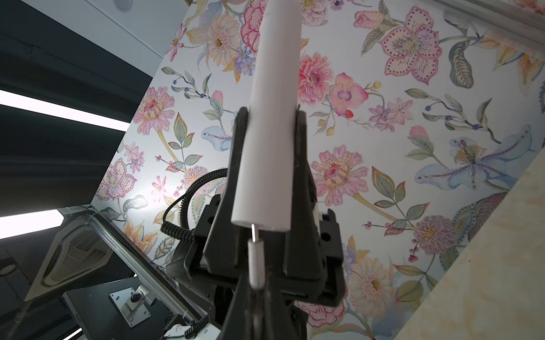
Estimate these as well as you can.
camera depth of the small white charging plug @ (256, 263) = 3.2 in
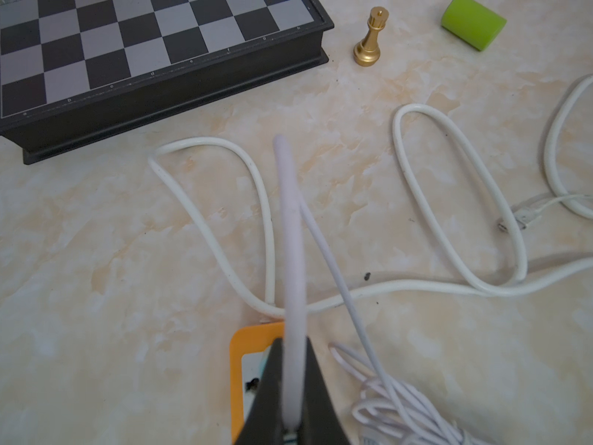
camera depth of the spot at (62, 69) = 8.4 in
